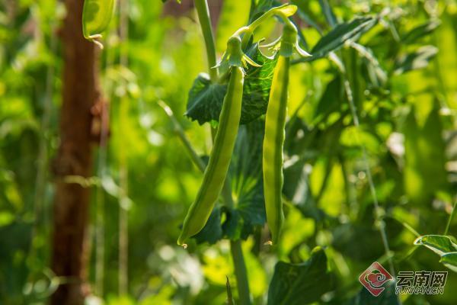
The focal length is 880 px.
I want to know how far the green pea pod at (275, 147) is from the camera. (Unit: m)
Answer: It's 0.357m away.
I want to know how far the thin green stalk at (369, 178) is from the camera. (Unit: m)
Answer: It's 0.447m away.
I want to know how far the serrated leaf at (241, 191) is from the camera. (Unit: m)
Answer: It's 0.447m away.
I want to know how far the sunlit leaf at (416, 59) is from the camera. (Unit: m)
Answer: It's 0.513m away.
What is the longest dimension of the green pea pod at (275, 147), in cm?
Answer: close to 7.5cm
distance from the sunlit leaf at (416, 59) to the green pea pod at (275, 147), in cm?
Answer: Just about 18.8cm.
